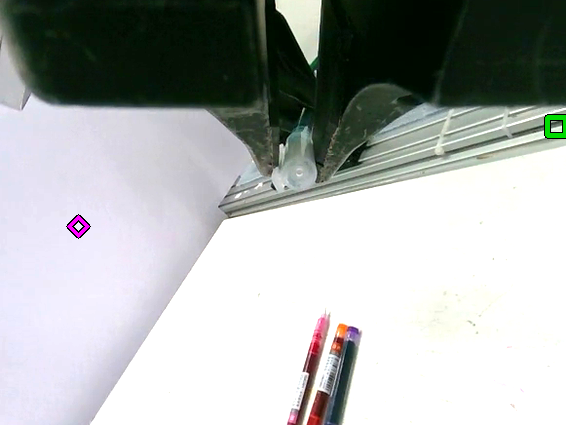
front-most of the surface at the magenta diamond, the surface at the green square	the surface at the green square
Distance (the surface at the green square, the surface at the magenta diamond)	27.0 in
